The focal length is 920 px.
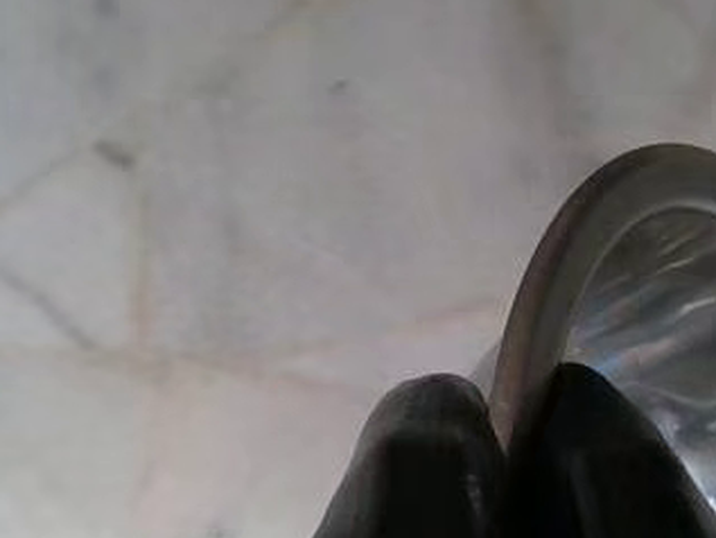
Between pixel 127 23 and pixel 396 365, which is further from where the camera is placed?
pixel 127 23

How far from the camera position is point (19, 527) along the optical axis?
70.6 centimetres

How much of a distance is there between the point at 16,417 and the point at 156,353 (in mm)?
118

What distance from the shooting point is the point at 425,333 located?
710 mm

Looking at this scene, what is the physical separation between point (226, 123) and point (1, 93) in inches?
7.80

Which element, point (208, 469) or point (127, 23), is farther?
point (127, 23)

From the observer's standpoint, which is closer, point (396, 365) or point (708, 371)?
point (708, 371)

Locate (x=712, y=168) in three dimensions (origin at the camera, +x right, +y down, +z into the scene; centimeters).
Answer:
(5.6, -1.6, 14.2)

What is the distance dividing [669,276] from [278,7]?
0.708 metres

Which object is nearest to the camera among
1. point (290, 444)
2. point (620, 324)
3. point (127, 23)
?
point (620, 324)

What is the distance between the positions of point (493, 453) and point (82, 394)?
2.263 ft

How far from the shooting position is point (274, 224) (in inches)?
29.20

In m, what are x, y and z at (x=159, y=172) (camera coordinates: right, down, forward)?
(-0.159, -0.076, 0.764)

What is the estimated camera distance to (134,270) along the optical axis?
2.432 feet

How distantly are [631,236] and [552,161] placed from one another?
0.640m

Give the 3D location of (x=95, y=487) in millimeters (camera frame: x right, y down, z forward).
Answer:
(-199, 167, 707)

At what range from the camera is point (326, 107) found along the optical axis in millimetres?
774

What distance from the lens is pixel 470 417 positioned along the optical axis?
7.9 cm

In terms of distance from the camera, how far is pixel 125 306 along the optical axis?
28.94 inches

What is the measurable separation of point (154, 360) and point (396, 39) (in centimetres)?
33.4

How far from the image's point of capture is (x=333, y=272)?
72.8 centimetres

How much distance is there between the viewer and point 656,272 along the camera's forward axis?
14.7cm

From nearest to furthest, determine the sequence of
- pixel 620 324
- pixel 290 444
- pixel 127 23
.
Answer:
1. pixel 620 324
2. pixel 290 444
3. pixel 127 23
